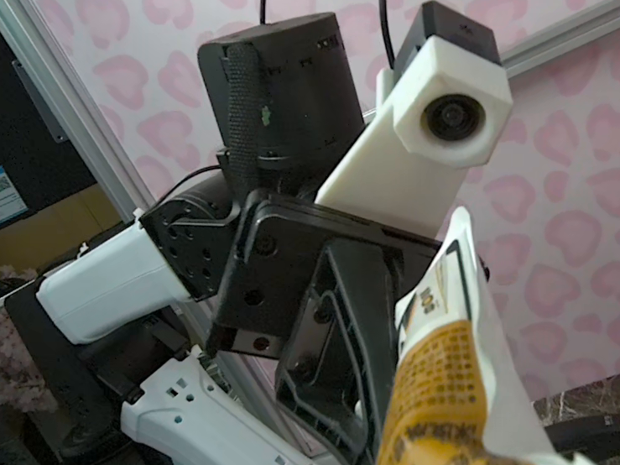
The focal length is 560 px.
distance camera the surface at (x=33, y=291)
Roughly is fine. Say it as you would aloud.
forty-eight centimetres

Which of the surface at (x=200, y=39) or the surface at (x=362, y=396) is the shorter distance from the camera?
the surface at (x=362, y=396)

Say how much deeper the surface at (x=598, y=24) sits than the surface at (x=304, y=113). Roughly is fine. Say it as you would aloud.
twenty-seven centimetres

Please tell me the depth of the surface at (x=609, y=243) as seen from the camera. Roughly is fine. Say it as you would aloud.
sixty-three centimetres

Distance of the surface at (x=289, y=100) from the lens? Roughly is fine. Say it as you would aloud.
twenty-five centimetres

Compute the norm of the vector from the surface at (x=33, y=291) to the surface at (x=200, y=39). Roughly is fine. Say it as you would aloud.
thirty-six centimetres

